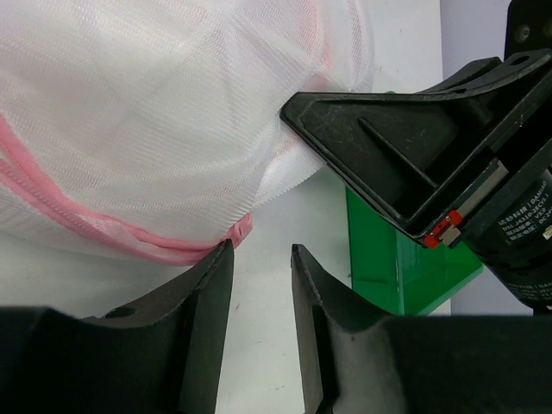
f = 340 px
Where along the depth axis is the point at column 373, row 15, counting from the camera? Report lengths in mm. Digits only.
464
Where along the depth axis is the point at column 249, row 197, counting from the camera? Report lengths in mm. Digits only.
150
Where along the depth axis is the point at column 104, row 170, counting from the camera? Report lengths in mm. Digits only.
120
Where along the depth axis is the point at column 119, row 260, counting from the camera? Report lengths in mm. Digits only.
200
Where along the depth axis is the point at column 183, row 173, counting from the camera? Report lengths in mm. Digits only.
131
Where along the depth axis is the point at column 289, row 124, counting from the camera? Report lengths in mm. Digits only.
153
